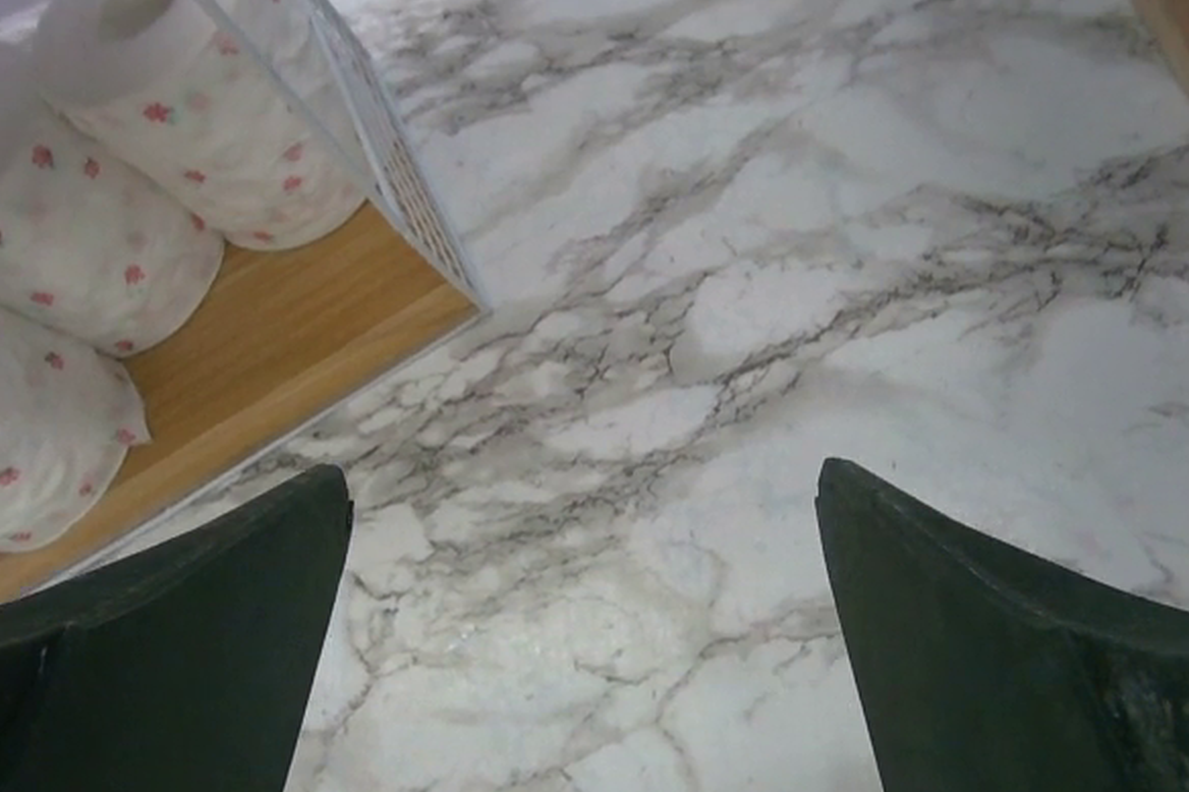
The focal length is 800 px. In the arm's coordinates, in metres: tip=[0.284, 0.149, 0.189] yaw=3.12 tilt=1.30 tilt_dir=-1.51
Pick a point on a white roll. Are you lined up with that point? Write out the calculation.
White roll: pixel (133, 60)
Going straight down, the gripper lands at: (737, 607)
Gap right in the image ~ -0.202 m
Gap up in the image ~ 0.205 m
Image right, in the arm's axes = (cos(yaw), sin(yaw)) = (cos(3.12), sin(3.12)) = (-1.000, 0.022)
Image up, in the arm's axes = (-sin(yaw), cos(yaw)) = (-0.022, -1.000)
Move = gap right * image right + gap up * image up = -0.202 * (-1.000, 0.022) + 0.205 * (-0.022, -1.000) = (0.197, -0.209) m
New position = tip + move = (0.284, 0.149) + (0.197, -0.209) = (0.481, -0.060) m
Length of the move = sqrt(0.197**2 + (-0.209)**2) = 0.287 m
Lined up (within 0.02 m)? 0.287 >= 0.02, so no
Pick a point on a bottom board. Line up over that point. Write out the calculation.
Bottom board: pixel (292, 328)
Going straight down, the gripper lands at: (737, 607)
Gap right in the image ~ -0.207 m
Gap up in the image ~ 0.143 m
Image right, in the arm's axes = (cos(yaw), sin(yaw)) = (cos(3.12), sin(3.12)) = (-1.000, 0.022)
Image up, in the arm's axes = (-sin(yaw), cos(yaw)) = (-0.022, -1.000)
Move = gap right * image right + gap up * image up = -0.207 * (-1.000, 0.022) + 0.143 * (-0.022, -1.000) = (0.204, -0.148) m
New position = tip + move = (0.284, 0.149) + (0.204, -0.148) = (0.488, 0.001) m
Length of the move = sqrt(0.204**2 + (-0.148)**2) = 0.252 m
Lined up already (within 0.02 m)? 0.252 >= 0.02, so no
